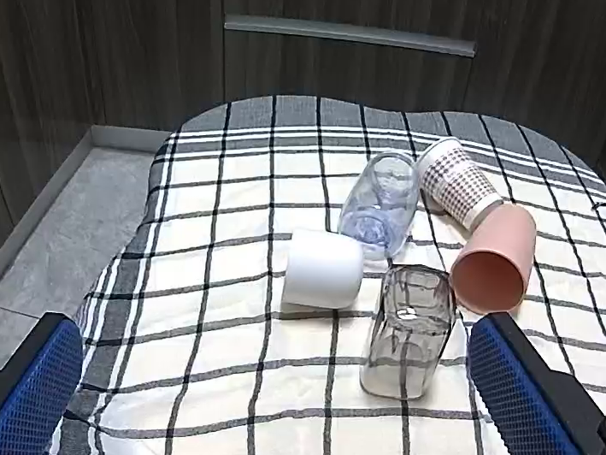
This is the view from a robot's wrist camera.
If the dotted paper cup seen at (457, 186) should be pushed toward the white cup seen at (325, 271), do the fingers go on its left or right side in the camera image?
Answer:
Right
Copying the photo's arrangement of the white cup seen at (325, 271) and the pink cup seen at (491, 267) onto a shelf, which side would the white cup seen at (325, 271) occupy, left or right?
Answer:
Left
